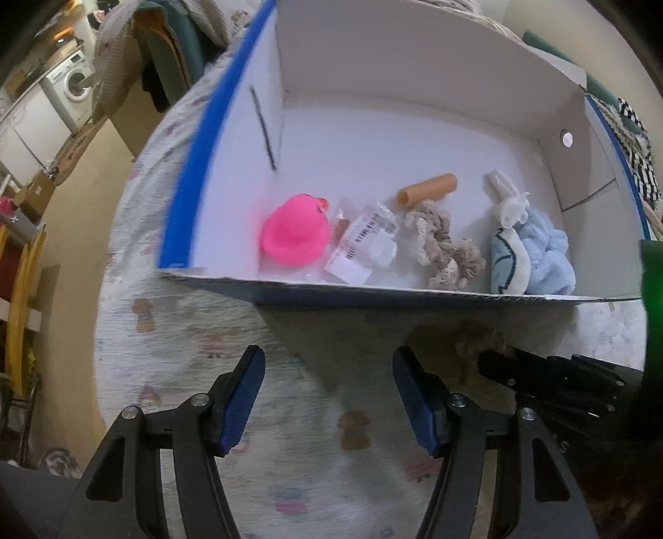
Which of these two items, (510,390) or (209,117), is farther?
(510,390)

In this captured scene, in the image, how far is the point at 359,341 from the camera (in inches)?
6.55

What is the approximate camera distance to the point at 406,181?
195 mm

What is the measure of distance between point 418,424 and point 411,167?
0.647 ft

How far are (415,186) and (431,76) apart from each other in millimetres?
134

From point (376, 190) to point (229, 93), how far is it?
138 mm

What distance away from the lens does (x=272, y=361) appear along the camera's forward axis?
15.9 centimetres

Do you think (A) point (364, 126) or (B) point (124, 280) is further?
(A) point (364, 126)

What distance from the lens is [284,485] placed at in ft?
0.415

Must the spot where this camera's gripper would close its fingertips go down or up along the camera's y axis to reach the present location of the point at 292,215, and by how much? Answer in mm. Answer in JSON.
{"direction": "up", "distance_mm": 74}

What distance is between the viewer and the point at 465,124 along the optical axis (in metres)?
0.212

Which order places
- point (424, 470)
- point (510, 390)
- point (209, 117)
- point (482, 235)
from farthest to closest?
point (482, 235) → point (510, 390) → point (424, 470) → point (209, 117)

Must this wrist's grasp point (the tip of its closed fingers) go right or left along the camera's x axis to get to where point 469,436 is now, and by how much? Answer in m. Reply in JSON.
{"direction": "right", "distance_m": 0.040}

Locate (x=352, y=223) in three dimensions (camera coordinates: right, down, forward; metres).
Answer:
(0.017, -0.042, 0.180)

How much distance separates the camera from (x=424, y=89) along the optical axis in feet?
0.634

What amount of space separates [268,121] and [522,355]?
245mm

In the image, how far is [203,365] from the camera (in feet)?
0.511

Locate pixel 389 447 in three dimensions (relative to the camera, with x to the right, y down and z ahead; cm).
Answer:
(4.0, 10.9, 14.1)

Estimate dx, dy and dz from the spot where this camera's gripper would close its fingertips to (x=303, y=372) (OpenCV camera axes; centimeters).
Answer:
(-1.6, 2.4, 2.7)

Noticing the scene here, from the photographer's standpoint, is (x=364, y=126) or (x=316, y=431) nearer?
(x=316, y=431)

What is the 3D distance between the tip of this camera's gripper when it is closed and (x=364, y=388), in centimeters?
4.9

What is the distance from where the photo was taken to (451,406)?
69mm

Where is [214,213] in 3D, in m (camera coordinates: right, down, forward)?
(-0.042, -0.025, 0.085)

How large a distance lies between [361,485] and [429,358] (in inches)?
3.96

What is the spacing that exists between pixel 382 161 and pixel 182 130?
0.234 metres

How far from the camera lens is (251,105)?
0.110 metres

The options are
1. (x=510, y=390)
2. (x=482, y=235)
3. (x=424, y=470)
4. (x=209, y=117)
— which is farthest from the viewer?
(x=482, y=235)
